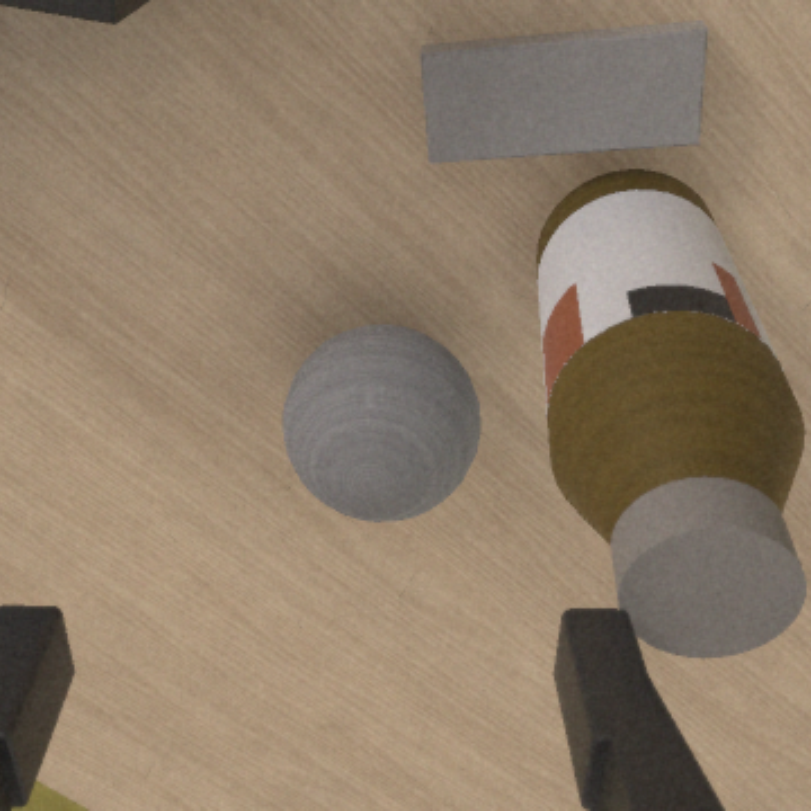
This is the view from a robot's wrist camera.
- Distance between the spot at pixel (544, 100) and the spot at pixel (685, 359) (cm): 9.2
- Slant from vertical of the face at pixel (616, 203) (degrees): 0
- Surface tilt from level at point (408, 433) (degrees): 36
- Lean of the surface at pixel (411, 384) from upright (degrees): 29
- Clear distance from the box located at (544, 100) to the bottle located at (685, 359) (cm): 0.9
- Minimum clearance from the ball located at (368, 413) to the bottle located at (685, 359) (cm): 2.6
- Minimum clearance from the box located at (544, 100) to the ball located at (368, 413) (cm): 4.5
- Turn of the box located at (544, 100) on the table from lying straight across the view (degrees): 5
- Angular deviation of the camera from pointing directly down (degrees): 34
